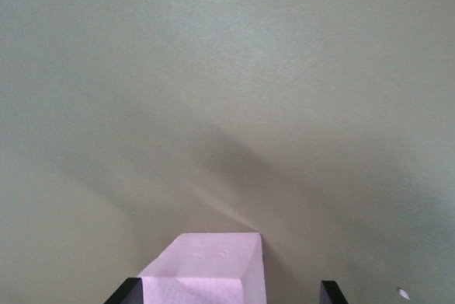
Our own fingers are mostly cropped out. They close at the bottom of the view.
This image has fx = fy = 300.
[INFO] the pink block at (204,287) distance from lens: 15.1 cm.
[INFO] Up/down (gripper camera) from the gripper's centerline to the pink block at (204,287): Up.
[INFO] required lateral move for the pink block at (204,287): Left.
